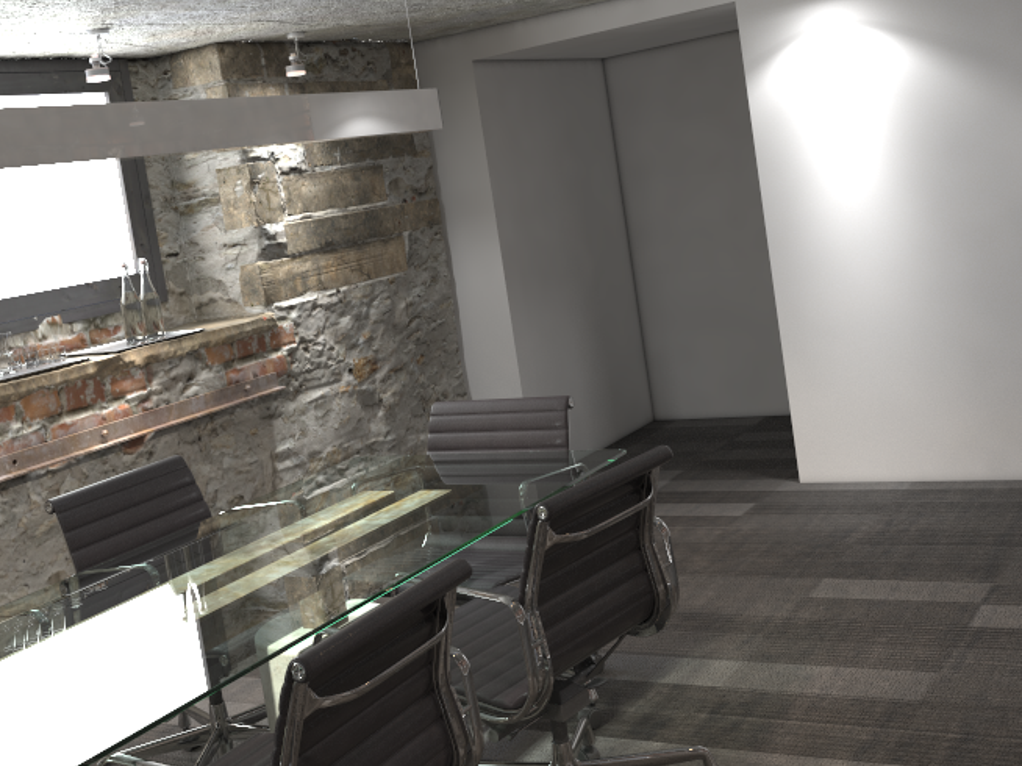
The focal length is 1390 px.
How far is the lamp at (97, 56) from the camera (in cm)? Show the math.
Edge pixels: (99, 29), (99, 83)
True span: about 17.9 cm
Span in pixels = 83 - 29 = 54 px
Depth = focal length * true span / span in pixels = 1390 * 17.9 / 54 = 460.8 cm
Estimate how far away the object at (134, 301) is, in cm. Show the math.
Edge pixels: (125, 264), (134, 345)
True span: about 29.3 cm
Span in pixels = sqrt((134 - 125)^2 + (345 - 264)^2) = 81 px
Depth = focal length * true span / span in pixels = 1390 * 29.3 / 81 = 502.8 cm
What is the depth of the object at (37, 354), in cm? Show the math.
Edge pixels: (9, 356), (64, 356)
True span: about 18.3 cm
Span in pixels = 64 - 9 = 55 px
Depth = focal length * true span / span in pixels = 1390 * 18.3 / 55 = 462.5 cm
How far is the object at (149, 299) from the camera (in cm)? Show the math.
Edge pixels: (143, 257), (154, 340)
True span: about 30.3 cm
Span in pixels = sqrt((154 - 143)^2 + (340 - 257)^2) = 84 px
Depth = focal length * true span / span in pixels = 1390 * 30.3 / 84 = 501.4 cm
